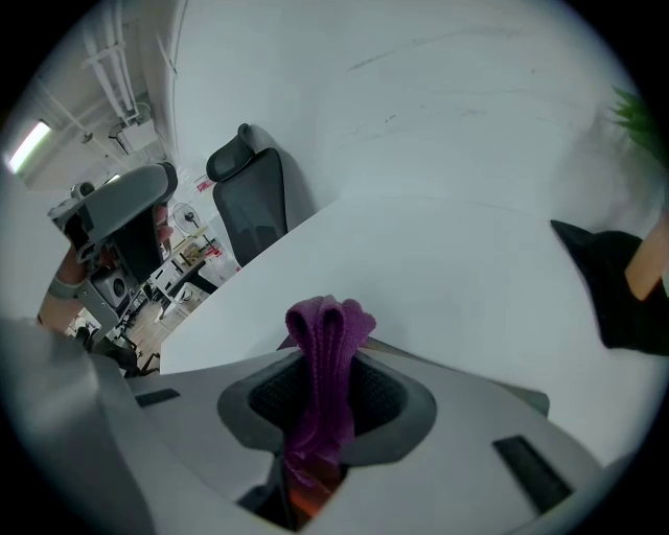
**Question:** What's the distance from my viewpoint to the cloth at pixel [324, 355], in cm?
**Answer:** 9.1cm or so.

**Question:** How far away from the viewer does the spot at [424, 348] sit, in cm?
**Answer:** Looks like 11.1cm.

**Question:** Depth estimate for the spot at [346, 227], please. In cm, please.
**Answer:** Estimated at 30.7cm.

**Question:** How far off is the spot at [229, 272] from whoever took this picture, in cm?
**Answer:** 154.3cm from the camera.

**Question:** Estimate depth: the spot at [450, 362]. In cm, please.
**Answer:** 9.5cm or so.

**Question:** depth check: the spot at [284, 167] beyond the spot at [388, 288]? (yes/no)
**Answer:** yes

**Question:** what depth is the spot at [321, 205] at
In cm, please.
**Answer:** It's 54.8cm away.

